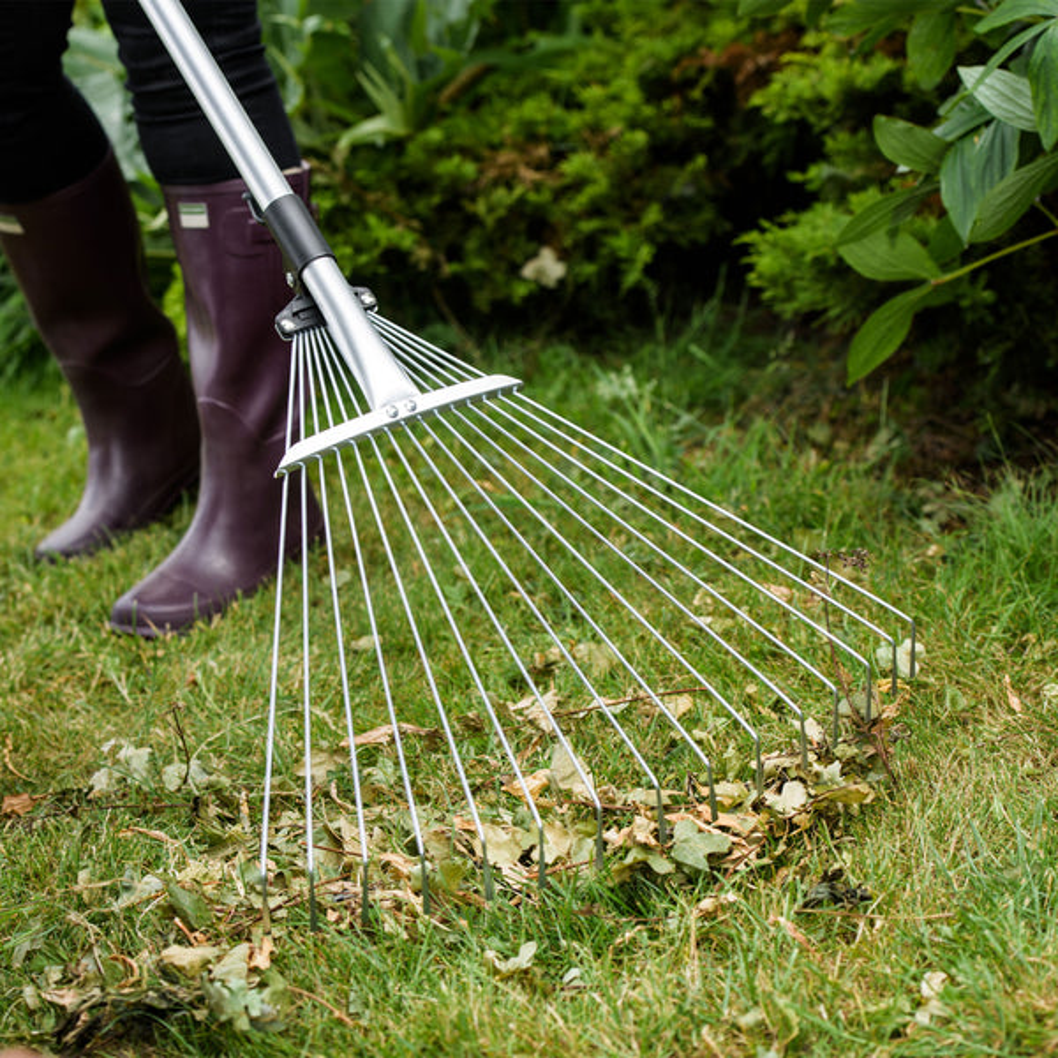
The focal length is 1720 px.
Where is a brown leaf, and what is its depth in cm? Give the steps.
Position in the image: (388, 734)
Endpoints: (342, 741), (438, 730)
Span in the image = sqrt((438 - 342)^2 + (741 - 730)^2) = 97 px
Real span ≈ 6.7 cm
Depth = focal length * real span / span in the image = 1720 * 6.7 / 97 = 118.8 cm
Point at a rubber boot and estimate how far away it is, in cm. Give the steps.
Position in the image: (228, 415)
Endpoints: (210, 616), (242, 186)
Span in the image = sqrt((242 - 210)^2 + (616 - 186)^2) = 431 px
Real span ≈ 36.2 cm
Depth = focal length * real span / span in the image = 1720 * 36.2 / 431 = 144.5 cm
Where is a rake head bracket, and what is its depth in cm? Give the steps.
Position in the image: (395, 417)
Endpoints: (275, 469), (519, 379)
Span in the image = sqrt((519 - 275)^2 + (469 - 379)^2) = 260 px
Real span ≈ 17.1 cm
Depth = focal length * real span / span in the image = 1720 * 17.1 / 260 = 113.1 cm
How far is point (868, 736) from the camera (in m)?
1.118
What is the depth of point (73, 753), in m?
1.251
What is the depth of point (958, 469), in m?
1.508
